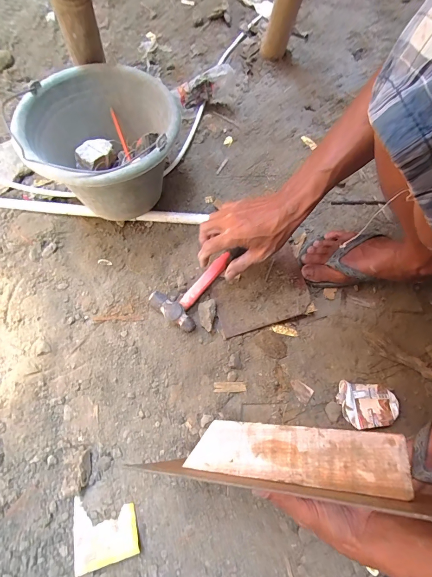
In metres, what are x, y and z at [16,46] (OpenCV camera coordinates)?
(-0.465, -0.557, 0.742)

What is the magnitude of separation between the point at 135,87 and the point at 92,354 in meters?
0.474

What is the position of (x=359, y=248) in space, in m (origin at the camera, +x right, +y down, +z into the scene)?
(0.255, -0.069, 0.545)

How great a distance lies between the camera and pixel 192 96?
690mm

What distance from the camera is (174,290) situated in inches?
22.79

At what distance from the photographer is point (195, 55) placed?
2.557 feet

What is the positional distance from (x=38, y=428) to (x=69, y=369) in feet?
0.340

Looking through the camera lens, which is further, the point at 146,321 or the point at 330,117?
the point at 330,117

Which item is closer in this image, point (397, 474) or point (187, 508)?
point (397, 474)

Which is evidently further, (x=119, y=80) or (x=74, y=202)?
(x=74, y=202)

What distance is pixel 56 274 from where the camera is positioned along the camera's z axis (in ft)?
1.945

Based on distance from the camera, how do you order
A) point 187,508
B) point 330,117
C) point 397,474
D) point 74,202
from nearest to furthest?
1. point 397,474
2. point 187,508
3. point 74,202
4. point 330,117

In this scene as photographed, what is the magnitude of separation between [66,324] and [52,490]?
26.8 centimetres

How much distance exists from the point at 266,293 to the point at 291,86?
1.746 ft

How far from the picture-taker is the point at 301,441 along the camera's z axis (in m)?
0.308

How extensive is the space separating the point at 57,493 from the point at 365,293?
62.0cm

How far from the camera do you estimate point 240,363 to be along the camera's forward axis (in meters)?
0.532

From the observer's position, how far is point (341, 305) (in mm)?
569

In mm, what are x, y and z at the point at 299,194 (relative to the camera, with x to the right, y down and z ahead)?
(115, -127, 426)

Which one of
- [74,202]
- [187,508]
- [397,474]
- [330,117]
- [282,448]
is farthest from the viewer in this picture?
[330,117]

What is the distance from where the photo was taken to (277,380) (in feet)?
1.694

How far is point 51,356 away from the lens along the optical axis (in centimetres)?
53.8

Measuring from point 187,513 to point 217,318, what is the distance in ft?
1.022
